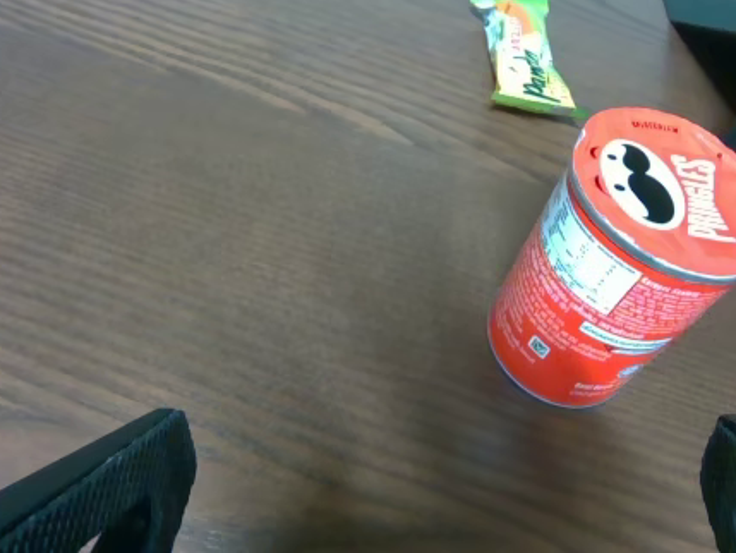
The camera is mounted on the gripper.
| lateral correction for the can at (635, 256) (millimetres) | 55 to the right |
| the can at (635, 256) ahead of fingertips along the tool axis (millimetres) | 71 |
